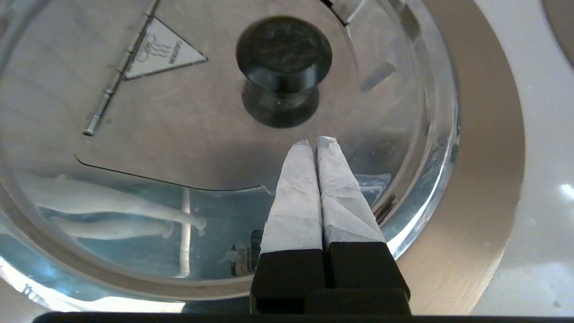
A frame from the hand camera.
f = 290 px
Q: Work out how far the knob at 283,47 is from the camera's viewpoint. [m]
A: It's 0.137 meters away.
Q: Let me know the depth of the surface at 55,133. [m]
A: Roughly 0.144 meters.
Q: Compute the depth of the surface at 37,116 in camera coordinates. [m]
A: That's 0.145 meters.
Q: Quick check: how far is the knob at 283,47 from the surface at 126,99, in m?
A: About 0.089 meters, straight-line.
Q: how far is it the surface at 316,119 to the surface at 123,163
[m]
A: roughly 0.102 meters
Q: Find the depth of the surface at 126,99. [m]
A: Close to 0.156 meters.
